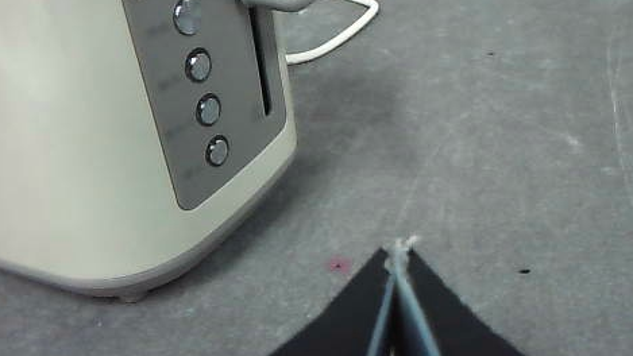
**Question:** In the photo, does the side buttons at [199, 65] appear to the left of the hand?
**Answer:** Yes

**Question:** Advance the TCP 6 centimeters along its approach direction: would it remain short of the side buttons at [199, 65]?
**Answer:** Yes

